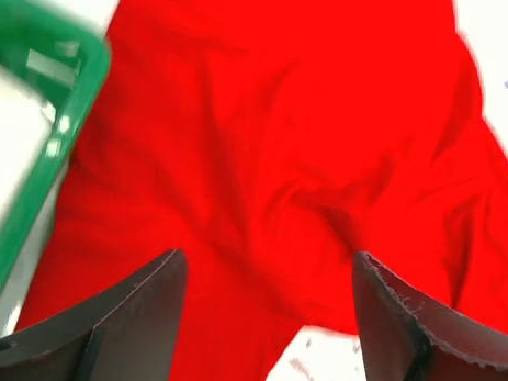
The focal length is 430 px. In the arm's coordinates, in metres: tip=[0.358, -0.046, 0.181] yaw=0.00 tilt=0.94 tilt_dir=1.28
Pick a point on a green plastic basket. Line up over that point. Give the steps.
Green plastic basket: at (44, 45)
Spot straight below the gripper: (189, 233)
Gap right in the image ≈ -0.088 m
Gap up in the image ≈ 0.107 m
Image right, in the arm's axes = (cos(yaw), sin(yaw)) = (cos(0.00), sin(0.00)) = (1.000, 0.000)
Image up, in the arm's axes = (-sin(yaw), cos(yaw)) = (0.000, 1.000)
Move = gap right × image right + gap up × image up = -0.088 × (1.000, 0.000) + 0.107 × (0.000, 1.000) = (-0.088, 0.107) m
Target = tip + move = (0.358, -0.046) + (-0.088, 0.107) = (0.270, 0.061) m
Length of the move = √((-0.088)² + 0.107²) = 0.139 m
Lined up before moving (within 0.02 m)? 0.139 ≥ 0.02, so no
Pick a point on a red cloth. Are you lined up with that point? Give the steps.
Red cloth: at (285, 122)
Spot straight below the gripper: (189, 233)
Gap right in the image ≈ 0.073 m
Gap up in the image ≈ 0.084 m
Image right, in the arm's axes = (cos(yaw), sin(yaw)) = (cos(0.00), sin(0.00)) = (1.000, 0.000)
Image up, in the arm's axes = (-sin(yaw), cos(yaw)) = (0.000, 1.000)
Move = gap right × image right + gap up × image up = 0.073 × (1.000, 0.000) + 0.084 × (0.000, 1.000) = (0.073, 0.084) m
Target = tip + move = (0.358, -0.046) + (0.073, 0.084) = (0.431, 0.038) m
Length of the move = √(0.073² + 0.084²) = 0.111 m
Lined up (within 0.02 m)? 0.111 ≥ 0.02, so no
